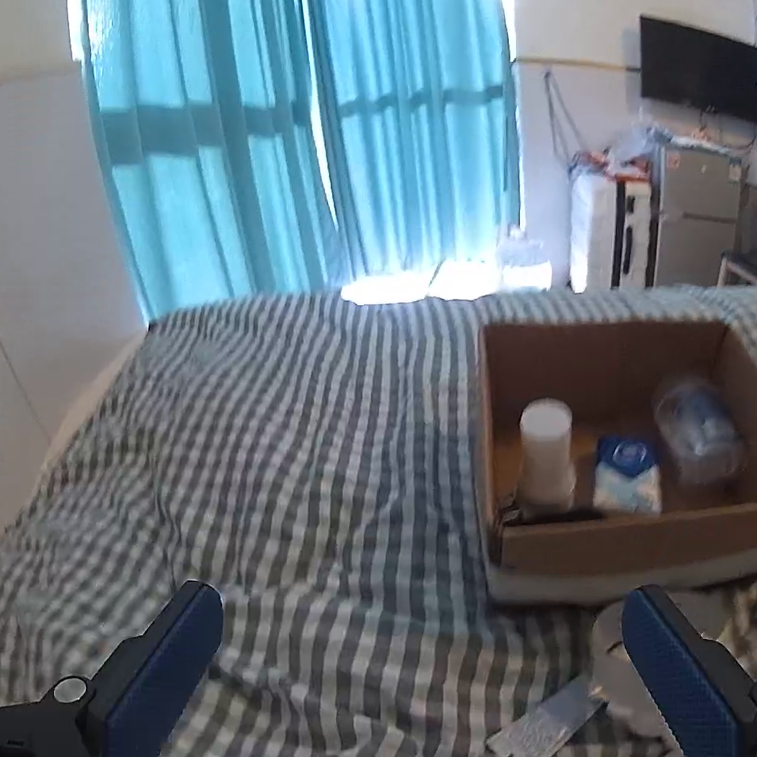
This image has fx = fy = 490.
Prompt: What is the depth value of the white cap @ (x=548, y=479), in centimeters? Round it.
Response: It's 32 cm away.

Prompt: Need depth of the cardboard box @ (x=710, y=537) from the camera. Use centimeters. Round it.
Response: The depth is 24 cm.

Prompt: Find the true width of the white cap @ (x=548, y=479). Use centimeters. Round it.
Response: That'd be about 3 cm.

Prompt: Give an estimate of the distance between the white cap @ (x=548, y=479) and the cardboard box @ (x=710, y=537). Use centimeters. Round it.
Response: About 12 cm, straight-line.

